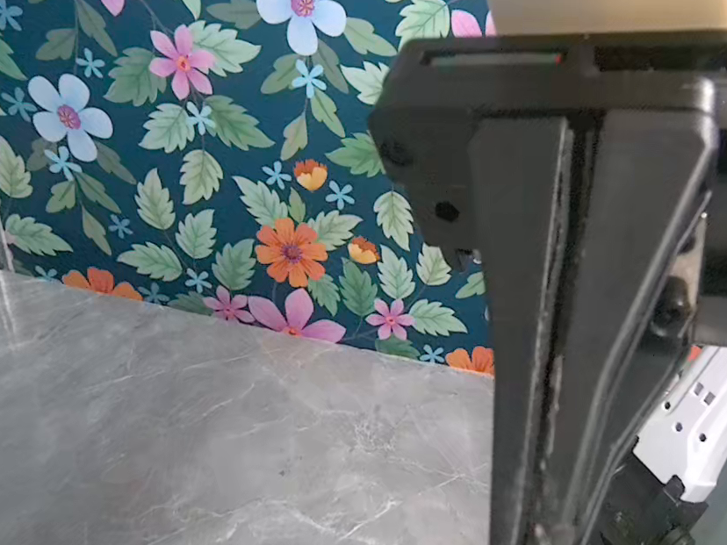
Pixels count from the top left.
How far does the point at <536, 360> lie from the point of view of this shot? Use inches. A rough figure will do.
4 in

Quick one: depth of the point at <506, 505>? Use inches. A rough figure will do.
3 in

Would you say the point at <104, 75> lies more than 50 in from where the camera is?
nope

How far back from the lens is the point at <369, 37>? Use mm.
643 mm

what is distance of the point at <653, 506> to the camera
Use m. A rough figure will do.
0.38 m

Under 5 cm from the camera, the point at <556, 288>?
nope

